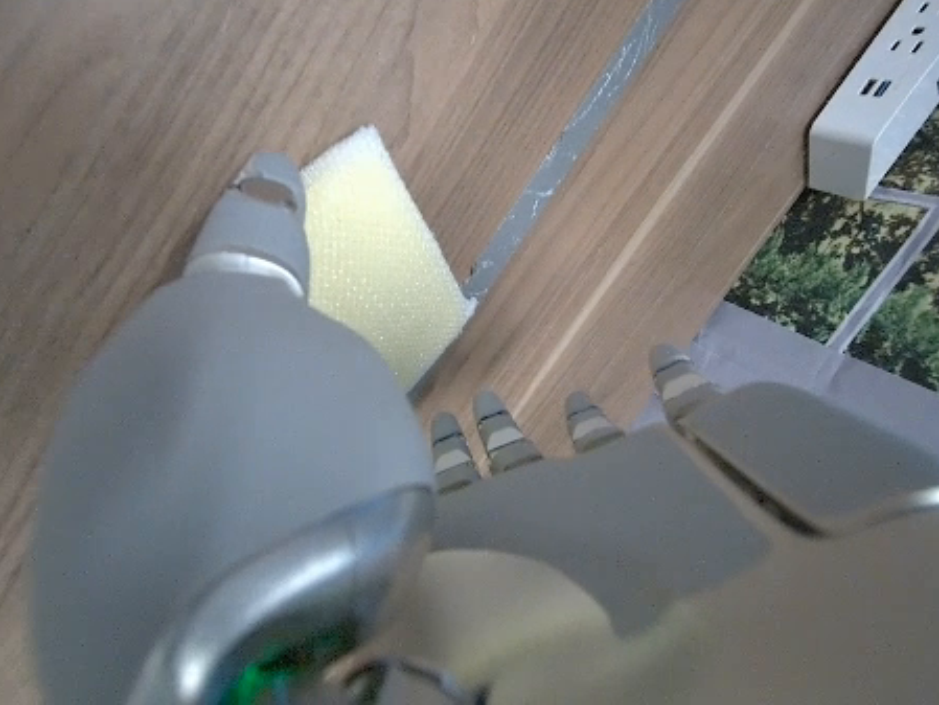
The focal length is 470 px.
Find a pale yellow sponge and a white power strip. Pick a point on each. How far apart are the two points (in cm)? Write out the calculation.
Pale yellow sponge: at (383, 283), depth ≈ 18.9 cm
White power strip: at (908, 67), depth ≈ 33.4 cm
Gap across the image ≈ 39.1 cm
Depth gap = 33.4 - 18.9 = 14.5 cm
Distance = √(gap across the image² + depth gap²) = √(39.1² + 14.5²) = 41.7 cm
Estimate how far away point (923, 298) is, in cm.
34.2
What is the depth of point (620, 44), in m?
0.221
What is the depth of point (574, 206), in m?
0.253
